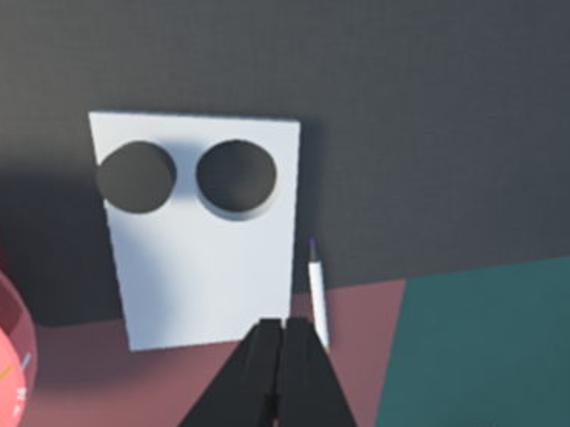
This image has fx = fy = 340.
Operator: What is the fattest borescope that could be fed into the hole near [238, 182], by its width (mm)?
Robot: 50
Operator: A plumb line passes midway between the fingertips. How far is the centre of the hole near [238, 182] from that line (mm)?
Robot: 22
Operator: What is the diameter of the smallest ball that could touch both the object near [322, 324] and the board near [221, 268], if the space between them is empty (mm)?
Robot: 15
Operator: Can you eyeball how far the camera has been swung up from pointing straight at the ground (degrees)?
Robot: 23
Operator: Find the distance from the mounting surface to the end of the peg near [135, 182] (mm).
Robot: 21
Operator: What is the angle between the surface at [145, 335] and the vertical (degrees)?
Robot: 90
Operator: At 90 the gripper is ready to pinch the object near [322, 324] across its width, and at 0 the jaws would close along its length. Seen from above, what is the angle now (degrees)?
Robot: 85
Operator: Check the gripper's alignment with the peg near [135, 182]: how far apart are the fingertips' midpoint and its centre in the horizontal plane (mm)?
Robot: 65
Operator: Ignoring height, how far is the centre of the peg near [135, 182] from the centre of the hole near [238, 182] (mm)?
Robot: 50
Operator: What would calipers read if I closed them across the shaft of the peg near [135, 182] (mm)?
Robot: 33
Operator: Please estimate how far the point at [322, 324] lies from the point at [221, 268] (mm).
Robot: 96
